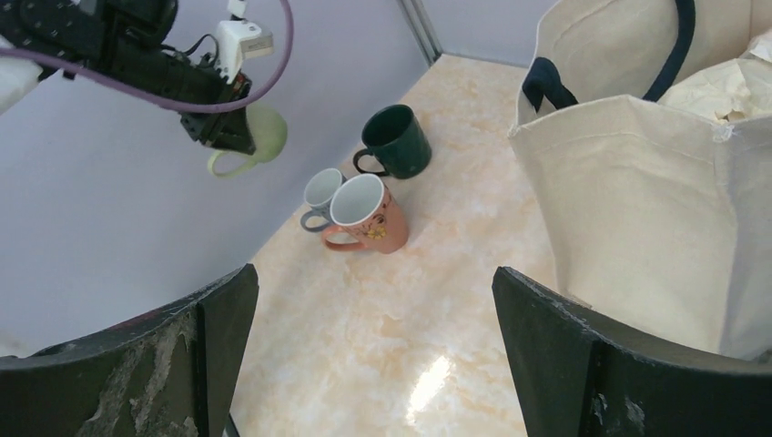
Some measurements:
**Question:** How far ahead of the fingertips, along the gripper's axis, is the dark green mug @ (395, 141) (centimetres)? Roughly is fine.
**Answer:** ~37 cm.

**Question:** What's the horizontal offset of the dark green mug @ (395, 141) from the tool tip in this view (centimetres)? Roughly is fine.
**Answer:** Right by 2 cm.

